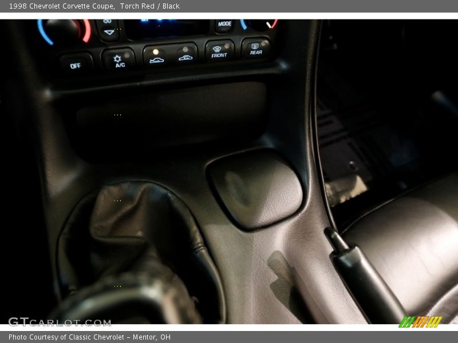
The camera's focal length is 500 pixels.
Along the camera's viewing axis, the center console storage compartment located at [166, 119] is forty-nine centimetres out.
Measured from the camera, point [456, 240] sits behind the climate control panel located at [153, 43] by eight centimetres.
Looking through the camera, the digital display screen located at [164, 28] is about forty-four centimetres away.
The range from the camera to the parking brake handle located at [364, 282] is forty-two centimetres.
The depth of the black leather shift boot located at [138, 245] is forty-two centimetres.
